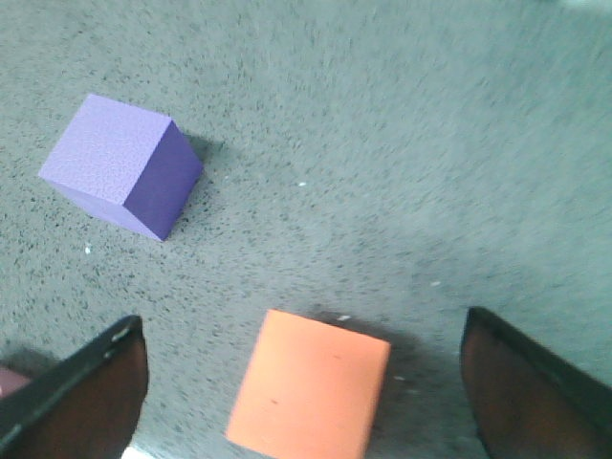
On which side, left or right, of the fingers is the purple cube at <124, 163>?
left
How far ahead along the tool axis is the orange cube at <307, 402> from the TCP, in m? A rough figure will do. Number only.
0.07
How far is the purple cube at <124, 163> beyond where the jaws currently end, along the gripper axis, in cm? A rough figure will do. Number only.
16
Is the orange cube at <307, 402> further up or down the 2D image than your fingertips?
Down
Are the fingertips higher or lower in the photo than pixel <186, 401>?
Higher
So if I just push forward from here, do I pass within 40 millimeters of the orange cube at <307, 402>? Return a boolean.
False
